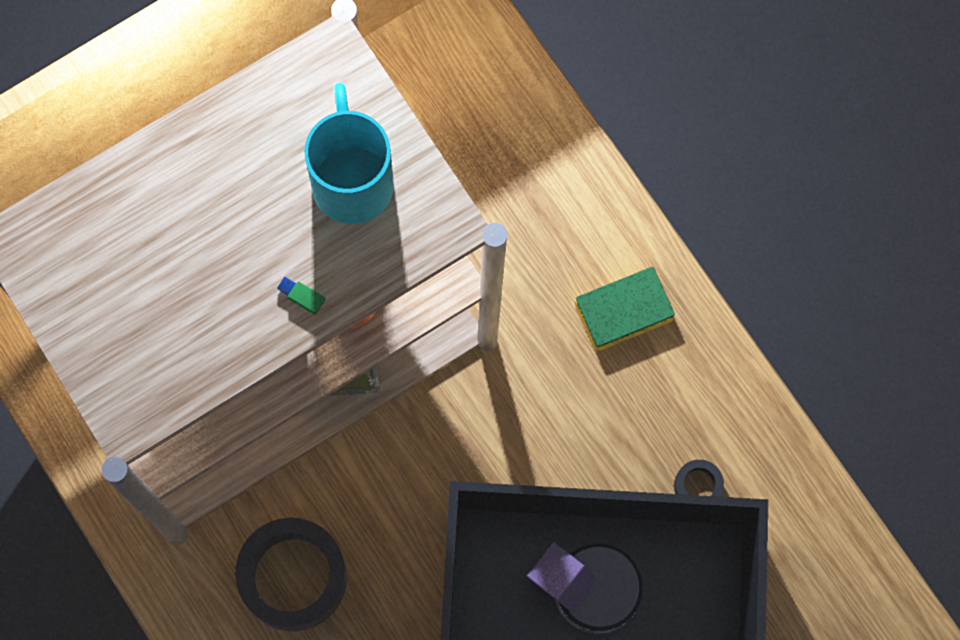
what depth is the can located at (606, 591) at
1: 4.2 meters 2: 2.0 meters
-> 2: 2.0 meters
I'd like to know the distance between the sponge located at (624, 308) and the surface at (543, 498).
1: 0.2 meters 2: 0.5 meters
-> 1: 0.2 meters
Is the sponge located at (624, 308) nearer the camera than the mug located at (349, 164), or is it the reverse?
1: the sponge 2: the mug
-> 2: the mug
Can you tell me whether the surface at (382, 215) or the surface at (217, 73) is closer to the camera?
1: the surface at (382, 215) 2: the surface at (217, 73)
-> 1: the surface at (382, 215)
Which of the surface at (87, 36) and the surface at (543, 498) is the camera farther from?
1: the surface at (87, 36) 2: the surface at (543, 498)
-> 1: the surface at (87, 36)
